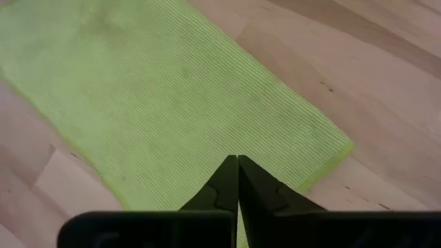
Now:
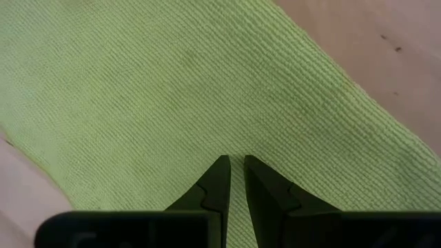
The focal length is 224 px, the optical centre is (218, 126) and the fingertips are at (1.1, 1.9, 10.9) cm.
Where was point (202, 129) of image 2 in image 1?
[194, 116]
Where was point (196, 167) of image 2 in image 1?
[193, 142]
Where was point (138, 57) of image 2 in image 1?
[153, 74]
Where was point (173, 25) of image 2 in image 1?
[174, 54]
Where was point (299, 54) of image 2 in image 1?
[246, 65]
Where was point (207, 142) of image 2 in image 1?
[199, 125]
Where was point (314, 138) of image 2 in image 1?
[262, 114]
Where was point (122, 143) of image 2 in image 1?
[142, 130]
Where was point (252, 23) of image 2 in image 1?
[220, 51]
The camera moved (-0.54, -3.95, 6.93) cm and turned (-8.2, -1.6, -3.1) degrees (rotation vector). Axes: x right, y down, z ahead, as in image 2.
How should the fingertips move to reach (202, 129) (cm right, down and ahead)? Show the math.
Match in image 1: (194, 116)
Lens distortion: small
With the camera's turn undone = (194, 116) rotated by (8.2, 1.6, 3.1) degrees = (201, 82)
Parallax in y = 82 − 129 = -47 px
Pixels from centre = 82 − 126 = -44 px
Depth = (focal length × move down − pixels from centre × move ahead) ÷ parallax = (224 × (-3.95) − (-44) × 6.93) ÷ (-47) = (-884.8 − (-304.92)) ÷ (-47) = -579.88 ÷ (-47) = 12.3 cm
Right of the camera = (x − centre x) × depth ÷ focal length = (202 − 218) × 12.3 ÷ 224 = -0.9 cm
Down from the camera = (y − centre y) × depth ÷ focal length = (129 − 126) × 12.3 ÷ 224 = 0.2 cm
From the fingertips = (right, down, depth) − fingertips = (-0.9, 0.2, 12.3) − (1.1, 1.9, 10.9) = (-2.0, -1.7, 1.4) cm
Would closing now pinch that exact spot? no
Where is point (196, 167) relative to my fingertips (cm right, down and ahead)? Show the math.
Match in image 1: (193, 142)
Lens distortion: small
With the camera's turn undone = (193, 142) rotated by (8.2, 1.6, 3.1) degrees = (199, 109)
Parallax in y = 109 − 167 = -58 px
Pixels from centre = 109 − 126 = -17 px
Depth = (focal length × move down − pixels from centre × move ahead) ÷ parallax = (224 × (-3.95) − (-17) × 6.93) ÷ (-58) = (-884.8 − (-117.81)) ÷ (-58) = -766.99 ÷ (-58) = 13.2 cm
Right of the camera = (x − centre x) × depth ÷ focal length = (196 − 218) × 13.2 ÷ 224 = -1.3 cm
Down from the camera = (y − centre y) × depth ÷ focal length = (167 − 126) × 13.2 ÷ 224 = 2.4 cm
From the fingertips = (right, down, depth) − fingertips = (-1.3, 2.4, 13.2) − (1.1, 1.9, 10.9) = (-2.4, 0.5, 2.3) cm
Would closing now pinch that exact spot? no
